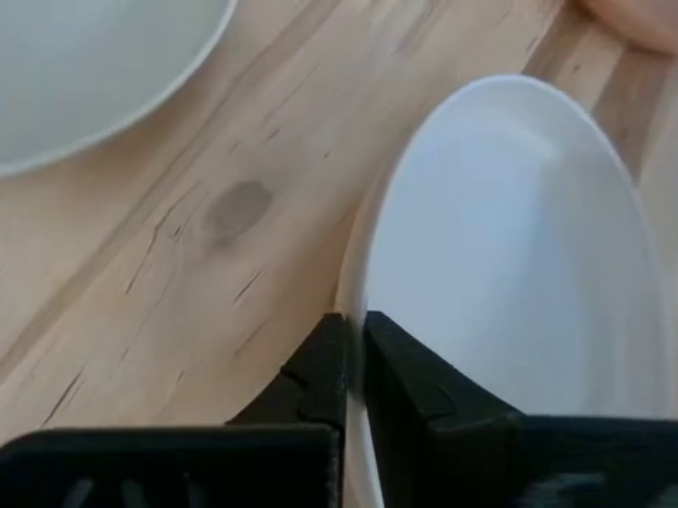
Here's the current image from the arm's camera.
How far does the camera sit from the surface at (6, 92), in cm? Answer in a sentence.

From the lens, the surface at (6, 92) is about 14.6 cm away.

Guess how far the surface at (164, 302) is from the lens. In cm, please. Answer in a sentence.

Seen from the camera, the surface at (164, 302) lies at a depth of 15.4 cm.

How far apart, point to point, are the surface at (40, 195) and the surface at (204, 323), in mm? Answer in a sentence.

The Euclidean distance from the surface at (40, 195) to the surface at (204, 323) measures 69 mm.

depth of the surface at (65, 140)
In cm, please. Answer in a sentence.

Looking through the camera, the surface at (65, 140) is about 12.4 cm away.

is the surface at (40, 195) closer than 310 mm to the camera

yes

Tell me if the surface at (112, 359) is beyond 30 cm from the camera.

no

